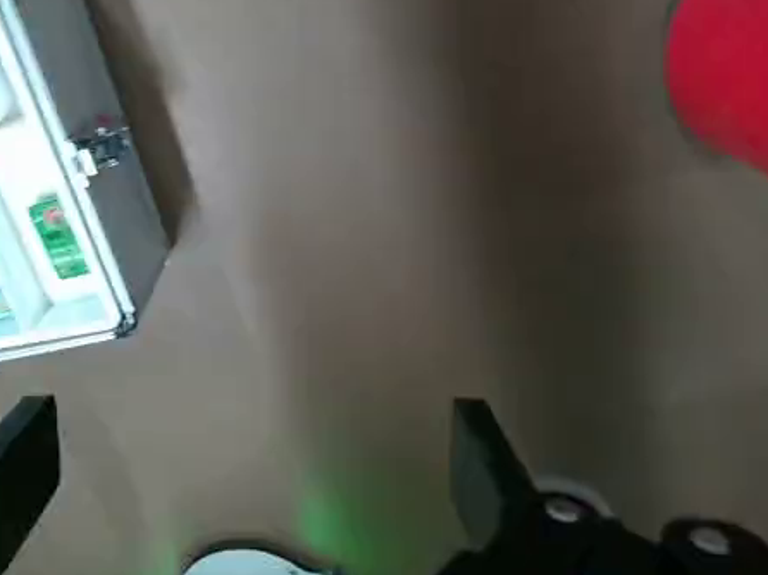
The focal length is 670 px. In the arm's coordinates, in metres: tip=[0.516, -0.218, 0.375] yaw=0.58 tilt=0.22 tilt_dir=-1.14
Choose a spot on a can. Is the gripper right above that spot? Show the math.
Can: at (765, 88)
Spot straight below the gripper: (306, 91)
Error right in the picture ≈ 0.265 m
Error up in the picture ≈ 0.026 m
Picture right, in the arm's axes = (cos(yaw), sin(yaw)) = (cos(0.58), sin(0.58)) = (0.836, 0.548)
Picture up, in the arm's axes = (-sin(yaw), cos(yaw)) = (-0.548, 0.836)
Move = error right × picture right + error up × picture up = 0.265 × (0.836, 0.548) + 0.026 × (-0.548, 0.836) = (0.207, 0.167) m
New position = tip + move = (0.516, -0.218) + (0.207, 0.167) = (0.723, -0.051) m
Length of the move = √(0.207² + 0.167²) = 0.266 m
Lined up (within 0.02 m)? 0.266 ≥ 0.02, so no
